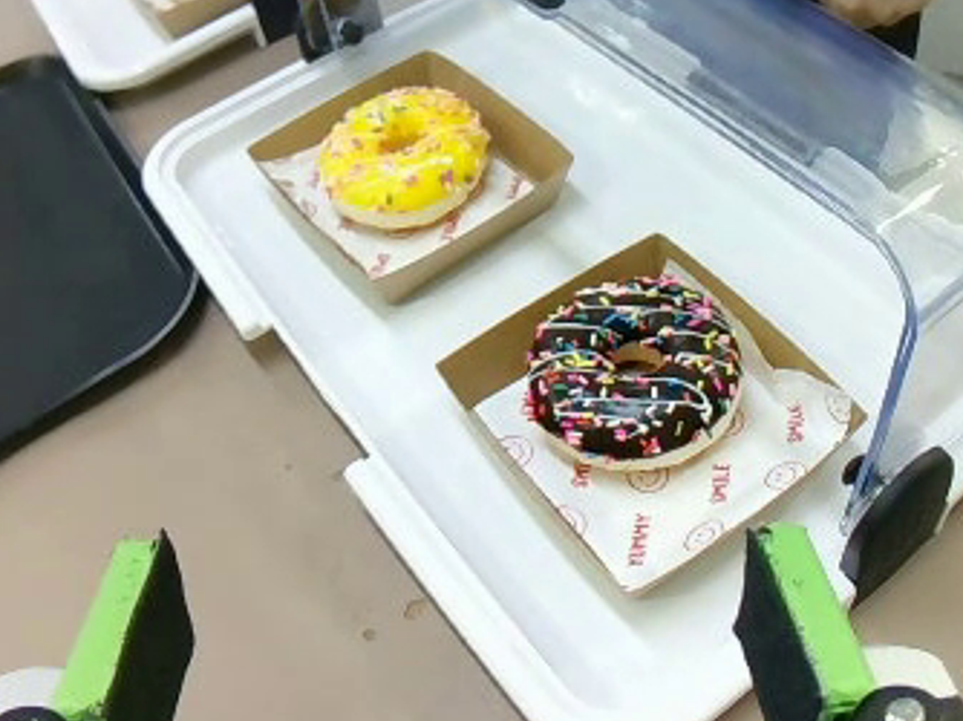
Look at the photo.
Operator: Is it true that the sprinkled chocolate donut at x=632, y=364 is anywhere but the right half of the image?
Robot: no
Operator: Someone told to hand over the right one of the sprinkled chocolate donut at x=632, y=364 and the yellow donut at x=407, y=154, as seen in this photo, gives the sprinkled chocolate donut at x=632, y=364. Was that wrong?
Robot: no
